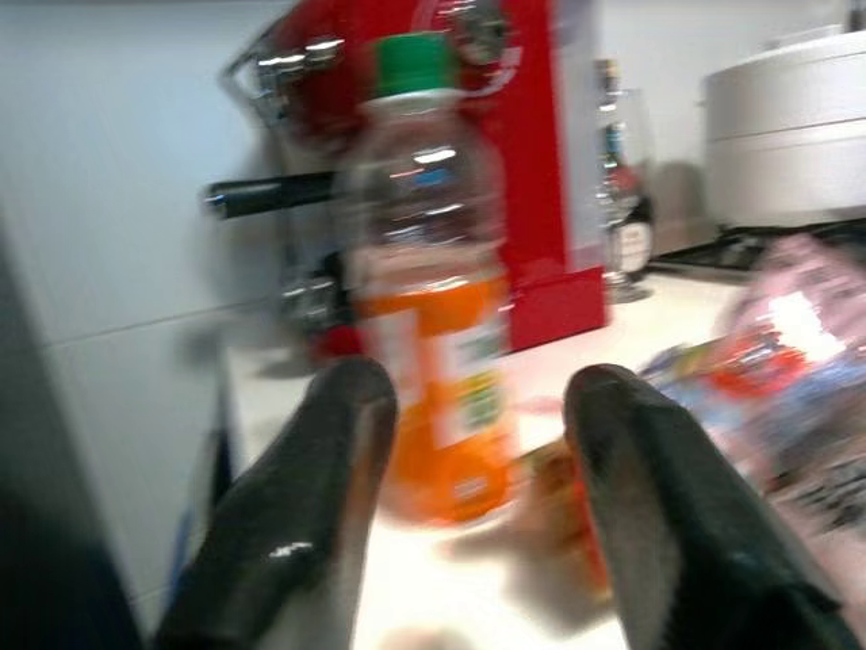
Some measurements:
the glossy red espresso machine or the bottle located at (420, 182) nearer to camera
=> Going with the bottle.
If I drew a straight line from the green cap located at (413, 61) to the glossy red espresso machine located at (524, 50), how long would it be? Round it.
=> Estimated: 23 centimeters.
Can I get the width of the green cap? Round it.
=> I'd say 2 centimeters.
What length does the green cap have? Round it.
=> Roughly 3 centimeters.
